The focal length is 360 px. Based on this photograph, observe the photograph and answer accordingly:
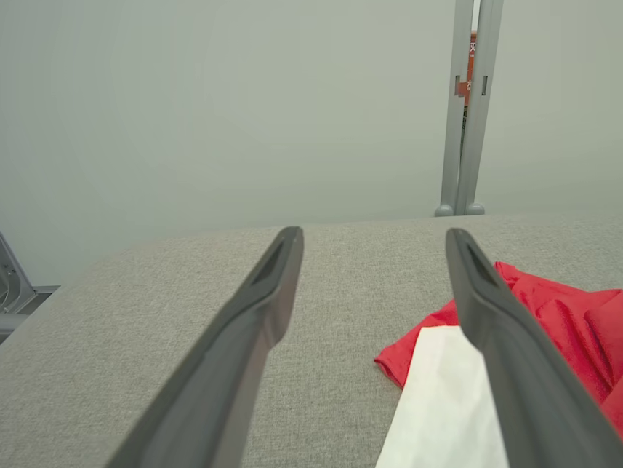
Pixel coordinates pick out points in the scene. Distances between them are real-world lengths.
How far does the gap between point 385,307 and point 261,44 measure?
0.515 metres

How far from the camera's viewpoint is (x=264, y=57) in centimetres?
61.5

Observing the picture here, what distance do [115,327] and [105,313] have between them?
0.096 ft

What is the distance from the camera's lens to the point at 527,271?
31.0cm

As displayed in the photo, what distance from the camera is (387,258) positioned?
0.358m

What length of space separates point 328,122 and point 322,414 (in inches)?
21.30

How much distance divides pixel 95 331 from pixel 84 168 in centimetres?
53.9

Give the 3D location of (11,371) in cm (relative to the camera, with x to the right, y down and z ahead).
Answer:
(-23.6, 10.9, 30.8)

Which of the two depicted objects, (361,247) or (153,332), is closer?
(153,332)

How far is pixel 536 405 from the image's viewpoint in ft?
0.185

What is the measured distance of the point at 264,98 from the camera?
0.650 meters

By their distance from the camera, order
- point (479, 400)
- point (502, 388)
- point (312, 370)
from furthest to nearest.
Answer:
1. point (312, 370)
2. point (479, 400)
3. point (502, 388)

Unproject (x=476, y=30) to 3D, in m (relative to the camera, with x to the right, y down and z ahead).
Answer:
(0.283, -0.352, 0.562)

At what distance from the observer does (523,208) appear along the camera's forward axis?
712 millimetres

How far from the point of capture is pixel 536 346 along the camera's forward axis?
0.064 meters

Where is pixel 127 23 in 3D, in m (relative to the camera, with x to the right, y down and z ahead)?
(-0.304, -0.350, 0.611)

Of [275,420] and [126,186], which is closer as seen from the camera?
[275,420]

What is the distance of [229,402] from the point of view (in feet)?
0.210

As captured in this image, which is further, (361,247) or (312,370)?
(361,247)

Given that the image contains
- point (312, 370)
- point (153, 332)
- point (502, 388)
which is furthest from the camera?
point (153, 332)

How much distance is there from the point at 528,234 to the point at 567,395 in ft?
1.237

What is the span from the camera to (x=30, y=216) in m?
0.821

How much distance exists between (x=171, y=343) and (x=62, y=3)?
24.80 inches
